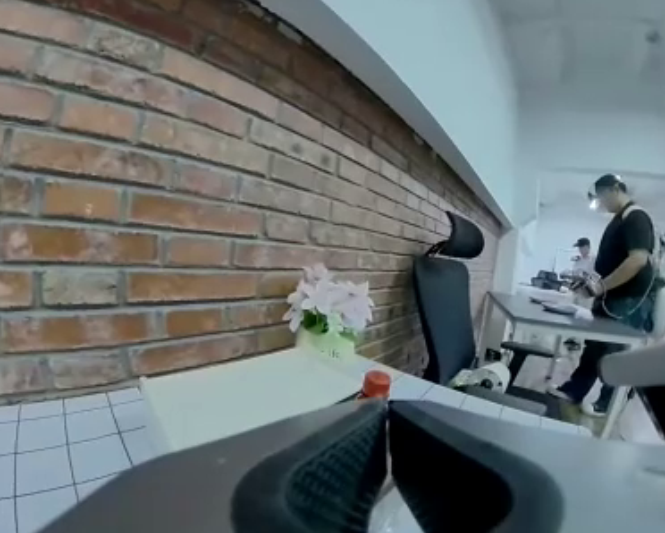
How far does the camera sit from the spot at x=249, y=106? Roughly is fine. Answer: It's roughly 47 cm from the lens.
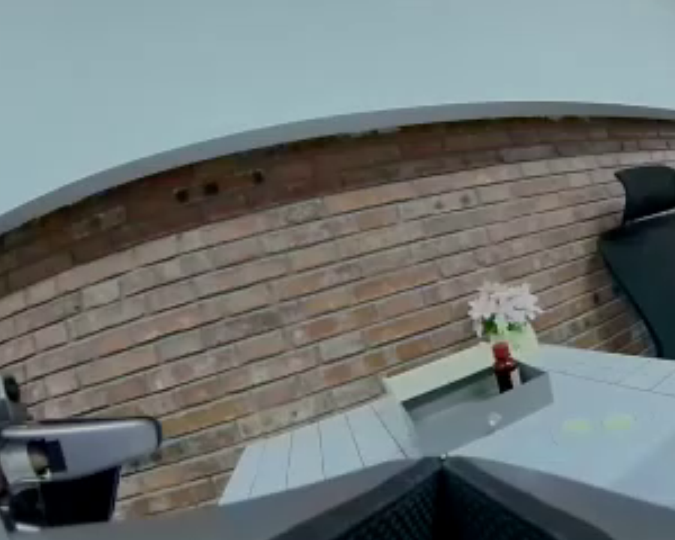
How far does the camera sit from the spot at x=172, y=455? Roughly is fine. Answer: It's roughly 80 cm from the lens.
